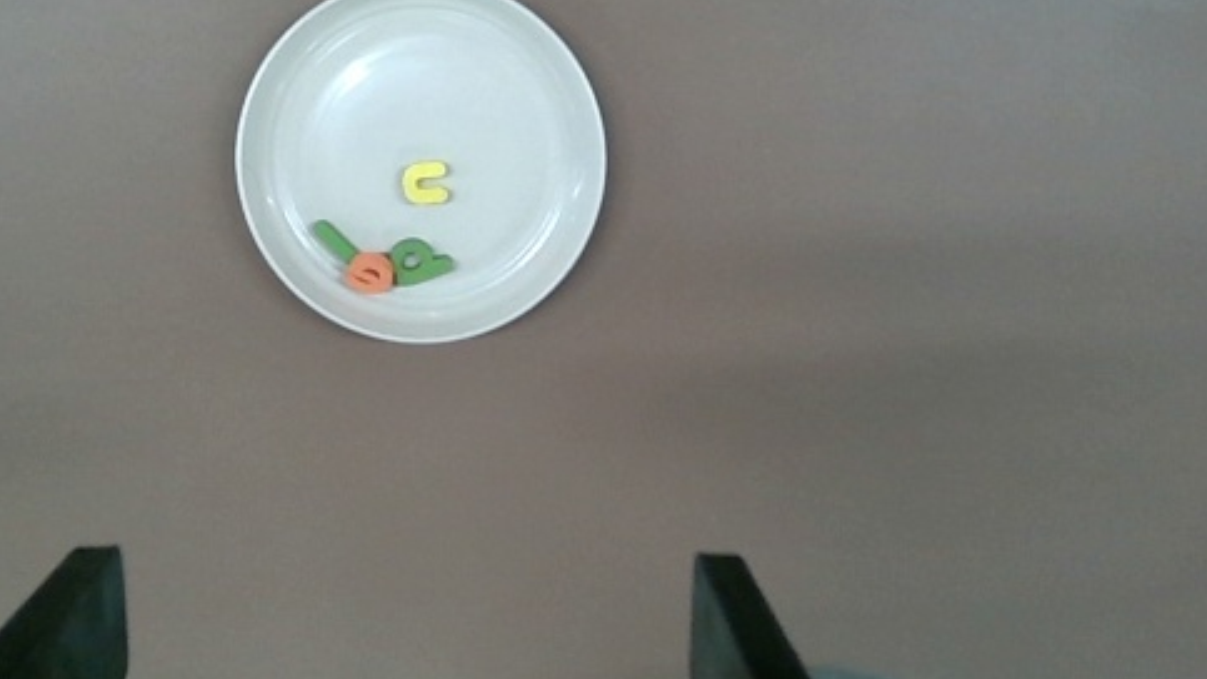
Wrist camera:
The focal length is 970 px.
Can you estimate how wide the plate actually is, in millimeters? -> ~199 millimeters
